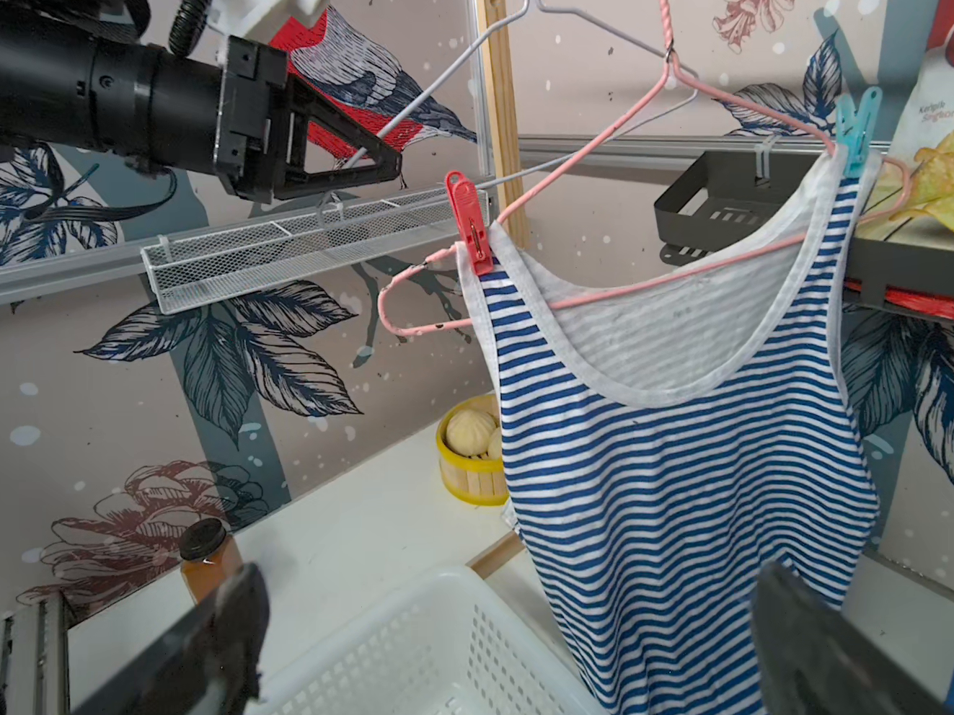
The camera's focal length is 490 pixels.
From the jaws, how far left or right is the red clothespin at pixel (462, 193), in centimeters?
2.5 cm left

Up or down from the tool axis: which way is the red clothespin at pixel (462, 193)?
Up

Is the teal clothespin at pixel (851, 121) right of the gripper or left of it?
Right

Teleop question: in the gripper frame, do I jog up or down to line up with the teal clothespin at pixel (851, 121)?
Up

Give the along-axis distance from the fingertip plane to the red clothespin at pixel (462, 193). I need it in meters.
0.196 m

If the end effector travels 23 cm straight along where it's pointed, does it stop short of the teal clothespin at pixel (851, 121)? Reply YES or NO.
YES

